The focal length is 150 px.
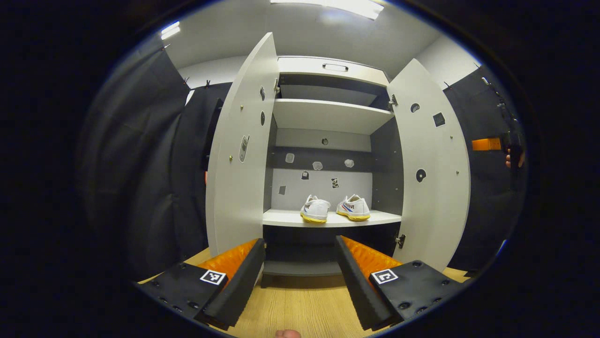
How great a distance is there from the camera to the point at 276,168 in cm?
70.7

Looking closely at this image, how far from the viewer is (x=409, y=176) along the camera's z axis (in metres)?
0.398

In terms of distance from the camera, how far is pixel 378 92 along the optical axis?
1.770ft

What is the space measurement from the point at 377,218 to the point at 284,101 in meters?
0.577

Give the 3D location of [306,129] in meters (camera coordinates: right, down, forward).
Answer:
(0.035, -0.235, 0.720)

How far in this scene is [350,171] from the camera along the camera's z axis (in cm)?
73.1

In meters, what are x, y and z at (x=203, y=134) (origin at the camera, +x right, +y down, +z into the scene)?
(-0.749, -0.324, 0.972)

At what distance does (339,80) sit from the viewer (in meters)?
0.517

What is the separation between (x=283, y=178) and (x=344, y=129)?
1.335 ft

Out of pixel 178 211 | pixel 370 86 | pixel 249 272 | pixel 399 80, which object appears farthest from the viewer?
pixel 178 211

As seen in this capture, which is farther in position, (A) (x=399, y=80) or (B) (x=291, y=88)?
(B) (x=291, y=88)

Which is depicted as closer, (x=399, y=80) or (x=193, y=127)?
(x=399, y=80)

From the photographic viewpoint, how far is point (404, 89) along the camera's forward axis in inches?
14.09

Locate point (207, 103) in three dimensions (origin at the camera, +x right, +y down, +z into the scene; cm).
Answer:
(-81.5, -67.8, 102.2)

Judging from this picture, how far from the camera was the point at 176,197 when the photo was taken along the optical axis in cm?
76.0

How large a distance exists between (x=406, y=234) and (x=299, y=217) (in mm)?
389

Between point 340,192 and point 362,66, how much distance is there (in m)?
0.736

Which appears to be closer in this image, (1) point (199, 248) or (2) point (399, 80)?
(2) point (399, 80)

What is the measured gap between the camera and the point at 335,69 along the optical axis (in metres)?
0.493

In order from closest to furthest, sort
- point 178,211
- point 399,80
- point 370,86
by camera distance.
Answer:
point 399,80
point 370,86
point 178,211

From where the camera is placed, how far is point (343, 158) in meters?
0.731

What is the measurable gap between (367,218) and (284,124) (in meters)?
0.575

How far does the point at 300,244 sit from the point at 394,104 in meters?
0.862
